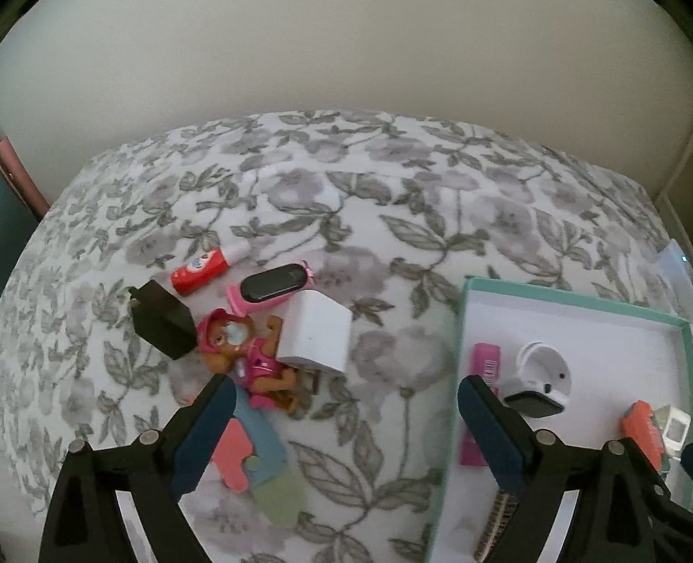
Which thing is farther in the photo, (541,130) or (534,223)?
(541,130)

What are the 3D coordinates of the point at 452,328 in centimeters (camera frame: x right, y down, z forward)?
(7.7, 3.3, 19.6)

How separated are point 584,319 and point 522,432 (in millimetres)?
188

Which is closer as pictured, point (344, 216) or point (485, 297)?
point (485, 297)

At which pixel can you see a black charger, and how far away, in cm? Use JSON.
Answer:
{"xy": [161, 321], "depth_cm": 16.6}

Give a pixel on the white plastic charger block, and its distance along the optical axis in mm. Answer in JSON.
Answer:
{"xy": [316, 339], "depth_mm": 162}

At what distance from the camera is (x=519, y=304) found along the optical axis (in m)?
0.189

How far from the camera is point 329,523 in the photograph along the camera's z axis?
132 millimetres

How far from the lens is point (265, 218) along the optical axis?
0.876 feet

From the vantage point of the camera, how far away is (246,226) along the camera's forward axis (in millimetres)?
265

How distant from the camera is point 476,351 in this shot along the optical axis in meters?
0.175

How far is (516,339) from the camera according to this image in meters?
0.182

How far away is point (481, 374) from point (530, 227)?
16.2 cm

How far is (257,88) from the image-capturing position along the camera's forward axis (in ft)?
1.301

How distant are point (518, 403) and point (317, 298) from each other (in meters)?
0.143

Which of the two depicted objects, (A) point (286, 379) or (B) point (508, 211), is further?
(B) point (508, 211)

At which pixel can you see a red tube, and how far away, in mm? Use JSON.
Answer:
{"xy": [201, 271], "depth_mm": 221}

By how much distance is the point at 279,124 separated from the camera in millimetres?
378

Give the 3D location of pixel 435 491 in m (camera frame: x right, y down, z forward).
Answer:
(0.056, 0.129, 0.138)

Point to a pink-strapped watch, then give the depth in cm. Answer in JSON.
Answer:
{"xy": [273, 283], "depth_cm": 17.1}

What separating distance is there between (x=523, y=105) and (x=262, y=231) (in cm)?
42.2
